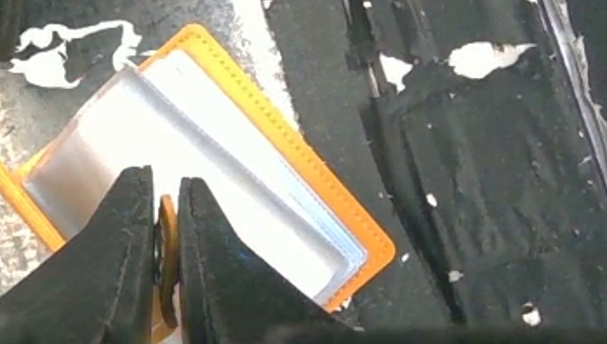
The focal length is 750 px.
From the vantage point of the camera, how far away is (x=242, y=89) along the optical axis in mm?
252

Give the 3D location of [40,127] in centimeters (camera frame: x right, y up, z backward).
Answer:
(-8.9, 1.5, -24.5)

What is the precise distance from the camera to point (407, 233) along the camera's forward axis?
0.900 ft

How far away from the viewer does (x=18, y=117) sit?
0.243 m

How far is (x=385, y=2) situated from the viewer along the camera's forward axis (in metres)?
0.274

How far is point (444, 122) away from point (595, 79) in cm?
5.5

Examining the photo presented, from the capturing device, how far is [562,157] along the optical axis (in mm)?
284

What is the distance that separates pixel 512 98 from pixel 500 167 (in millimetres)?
25

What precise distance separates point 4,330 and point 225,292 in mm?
53

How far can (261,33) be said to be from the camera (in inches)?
10.30

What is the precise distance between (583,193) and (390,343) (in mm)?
266

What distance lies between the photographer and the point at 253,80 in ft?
0.853

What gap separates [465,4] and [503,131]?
47mm

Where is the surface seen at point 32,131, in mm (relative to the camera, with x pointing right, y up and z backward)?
(-92, 13, -245)

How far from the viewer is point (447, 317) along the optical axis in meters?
0.278

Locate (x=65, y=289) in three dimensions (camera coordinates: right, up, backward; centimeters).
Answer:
(-2.8, -1.4, -8.6)

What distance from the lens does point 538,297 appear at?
0.923 ft
